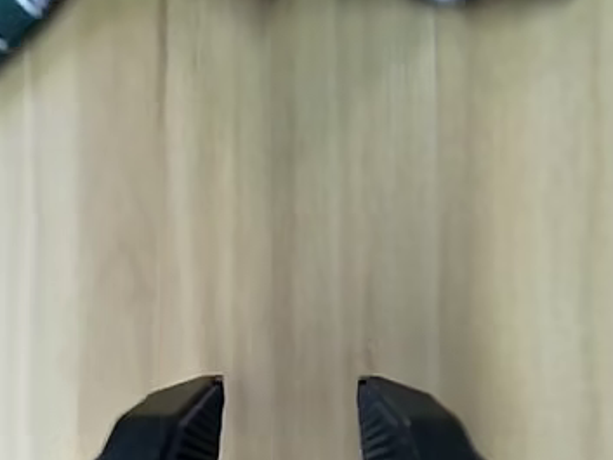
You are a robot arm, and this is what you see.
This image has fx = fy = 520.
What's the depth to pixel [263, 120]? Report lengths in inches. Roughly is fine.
5 in.
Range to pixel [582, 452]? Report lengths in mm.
83 mm.
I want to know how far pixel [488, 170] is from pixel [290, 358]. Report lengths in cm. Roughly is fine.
5 cm.
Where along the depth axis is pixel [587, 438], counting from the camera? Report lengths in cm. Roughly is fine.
8 cm.
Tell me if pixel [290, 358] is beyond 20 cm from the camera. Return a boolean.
False
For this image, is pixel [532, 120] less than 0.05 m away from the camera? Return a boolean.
False
